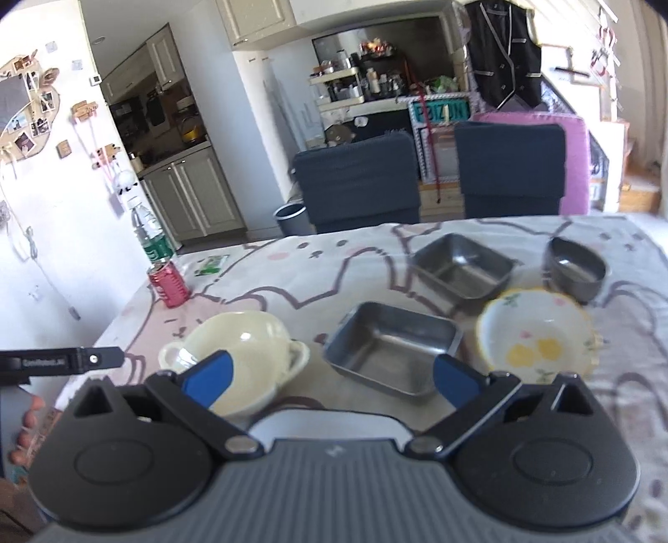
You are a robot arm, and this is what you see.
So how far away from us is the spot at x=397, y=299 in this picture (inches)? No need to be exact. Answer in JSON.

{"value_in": 18}

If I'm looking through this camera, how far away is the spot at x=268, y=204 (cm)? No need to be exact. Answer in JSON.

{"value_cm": 234}

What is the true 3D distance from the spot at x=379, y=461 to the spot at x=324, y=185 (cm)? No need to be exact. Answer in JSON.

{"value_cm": 98}

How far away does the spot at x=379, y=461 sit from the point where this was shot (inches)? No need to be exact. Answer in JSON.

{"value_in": 2}

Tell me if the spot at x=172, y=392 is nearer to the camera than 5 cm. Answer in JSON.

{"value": false}

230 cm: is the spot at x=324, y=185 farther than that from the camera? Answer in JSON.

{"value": false}

